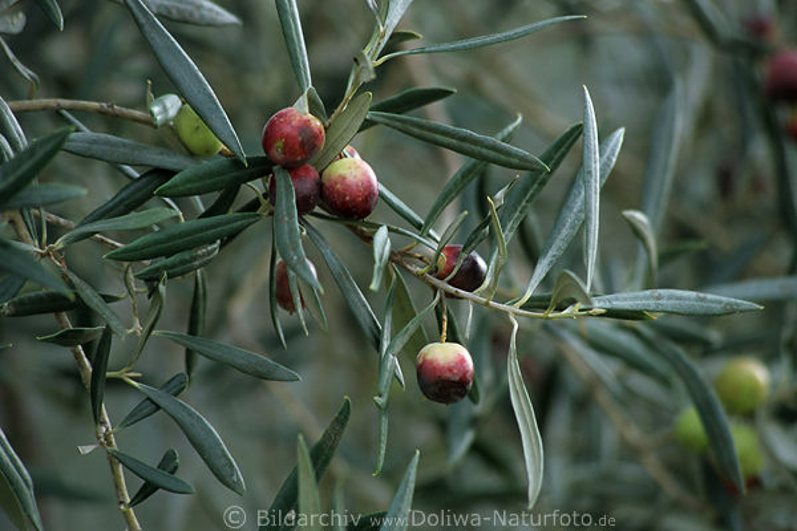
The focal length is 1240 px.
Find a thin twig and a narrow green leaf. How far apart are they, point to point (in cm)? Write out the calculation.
Thin twig: pixel (484, 300), depth: about 32.3 cm
Narrow green leaf: pixel (482, 39), depth: about 32.6 cm
Offset across the image: about 6.9 cm
Depth offset = 32.6 - 32.3 = 0.3 cm
Total distance = sqrt(offset across the image^2 + depth offset^2) = sqrt(6.9^2 + 0.3^2) = 6.9 cm
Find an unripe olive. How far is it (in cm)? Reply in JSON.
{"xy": [292, 137], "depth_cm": 30.8}
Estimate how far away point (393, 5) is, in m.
0.33
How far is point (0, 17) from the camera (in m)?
0.34
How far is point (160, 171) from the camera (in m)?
0.33
